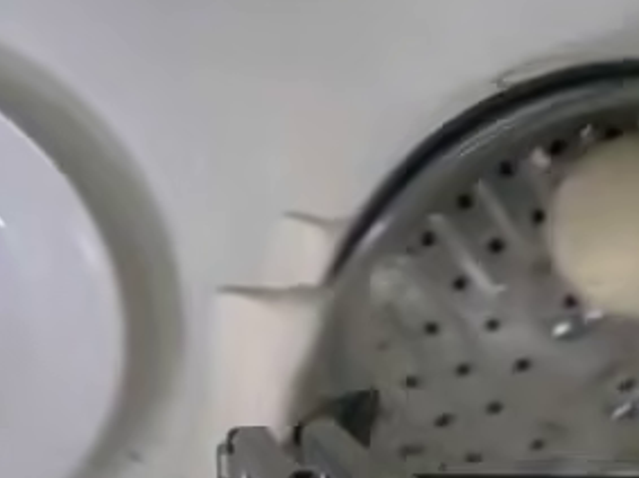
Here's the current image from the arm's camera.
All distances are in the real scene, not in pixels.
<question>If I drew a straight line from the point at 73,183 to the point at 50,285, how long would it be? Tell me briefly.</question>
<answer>Straight line: 0.065 metres.</answer>
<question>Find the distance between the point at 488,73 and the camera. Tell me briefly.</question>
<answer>Its depth is about 0.437 metres.</answer>
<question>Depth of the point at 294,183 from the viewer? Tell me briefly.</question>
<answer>Estimated at 0.471 metres.</answer>
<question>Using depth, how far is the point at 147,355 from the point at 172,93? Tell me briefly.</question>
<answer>Around 0.170 metres.</answer>
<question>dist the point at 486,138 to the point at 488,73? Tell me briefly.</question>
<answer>Looks like 0.157 metres.</answer>
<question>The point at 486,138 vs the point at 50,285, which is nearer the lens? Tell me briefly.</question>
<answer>The point at 486,138, it seems.</answer>
